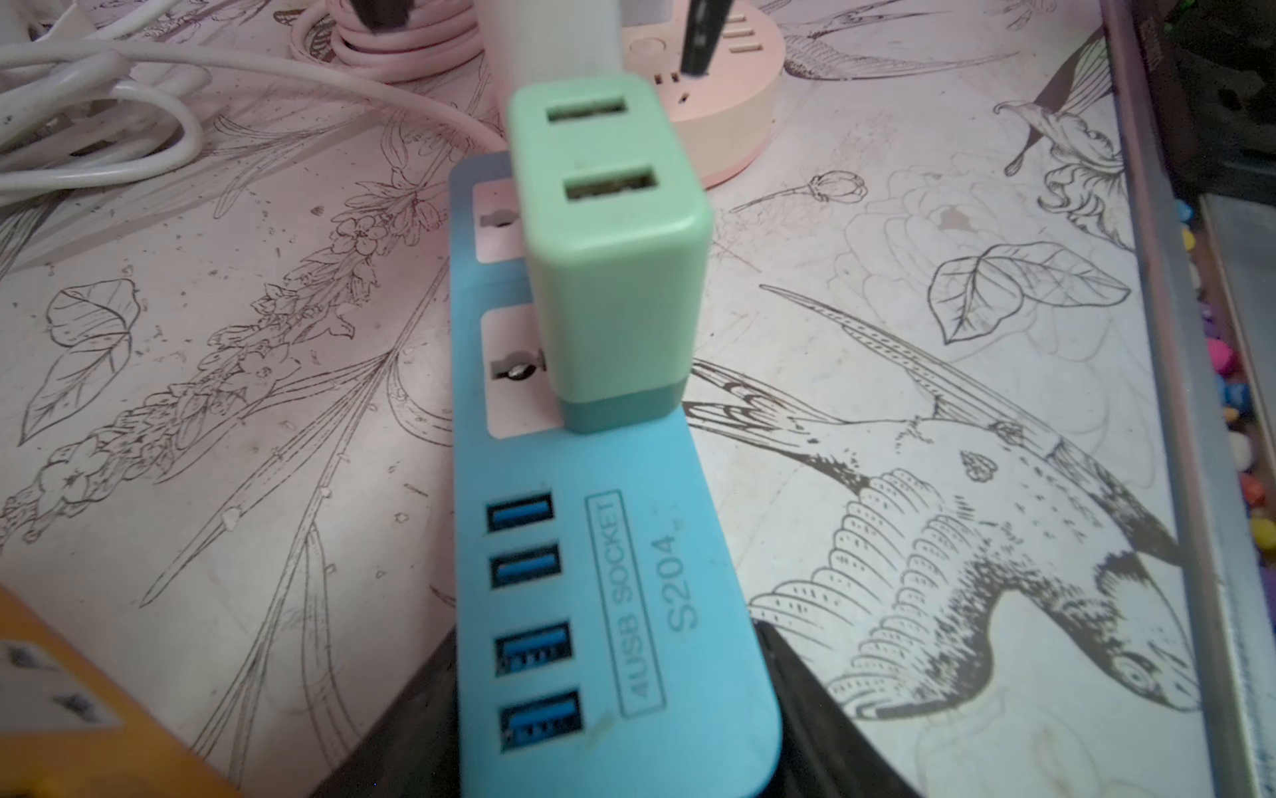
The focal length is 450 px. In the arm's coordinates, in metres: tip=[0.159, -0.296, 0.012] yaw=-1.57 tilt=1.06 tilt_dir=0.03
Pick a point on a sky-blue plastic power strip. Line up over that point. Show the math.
Sky-blue plastic power strip: at (640, 693)
Going straight down, the gripper lands at: (618, 643)
Gap right in the image ≈ 0.004 m
Gap up in the image ≈ -0.010 m
Image right, in the arm's axes = (cos(yaw), sin(yaw)) = (cos(-1.57), sin(-1.57)) = (0.001, -1.000)
Image up, in the arm's axes = (-sin(yaw), cos(yaw)) = (1.000, 0.001)
Move = gap right * image right + gap up * image up = 0.004 * (0.001, -1.000) + (-0.010) * (1.000, 0.001) = (-0.010, -0.004) m
New position = tip + move = (0.159, -0.296) + (-0.010, -0.004) = (0.149, -0.300) m
Distance to move = sqrt((-0.010)^2 + (-0.004)^2) = 0.011 m
Lined up to begin with (within 0.02 m)? 0.011 < 0.02, so yes
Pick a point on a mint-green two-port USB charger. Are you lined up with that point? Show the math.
Mint-green two-port USB charger: at (618, 214)
Going straight down, the gripper lands at: (618, 643)
Gap right in the image ≈ 0.003 m
Gap up in the image ≈ 0.039 m
Image right, in the arm's axes = (cos(yaw), sin(yaw)) = (cos(-1.57), sin(-1.57)) = (0.001, -1.000)
Image up, in the arm's axes = (-sin(yaw), cos(yaw)) = (1.000, 0.001)
Move = gap right * image right + gap up * image up = 0.003 * (0.001, -1.000) + 0.039 * (1.000, 0.001) = (0.039, -0.003) m
New position = tip + move = (0.159, -0.296) + (0.039, -0.003) = (0.198, -0.299) m
Distance to move = sqrt(0.039^2 + (-0.003)^2) = 0.039 m
Lined up (within 0.02 m)? 0.039 >= 0.02, so no
